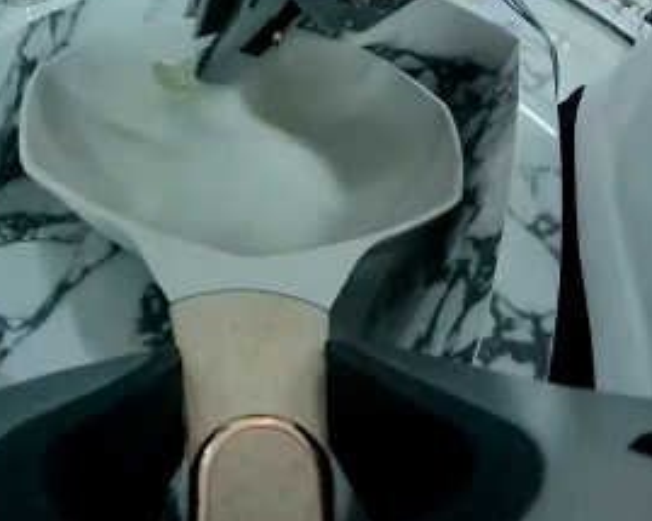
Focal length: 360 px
**How much further from the lens than pixel (127, 403) is pixel (544, 54)?**
19.3 cm

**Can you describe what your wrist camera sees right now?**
A pale, angular pan with a light wood-look handle is in front of me, with the dark jaws of my gripper on either side of the handle. Behind it are white surfaces with dark marble-like veining. A dark object reaches over the far rim of the pan, next to a small yellowish patch, and something plain and pale stands at the right.

**Depth reading at the pan near (243, 168)?**
31.7 cm

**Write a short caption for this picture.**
A robot gripper at the handle of a pale pan, surrounded by marble-patterned surfaces.

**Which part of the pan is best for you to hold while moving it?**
The light wood-look handle

